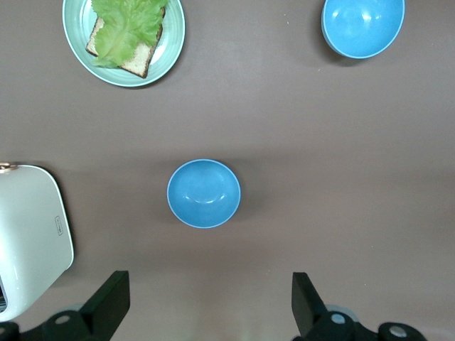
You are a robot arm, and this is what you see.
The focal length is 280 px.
Lining my fingers up with the blue bowl at (202, 188) takes a sideways move of four centimetres to the left.
The z-distance from the camera to the blue bowl at (202, 188) is fifty-five centimetres.
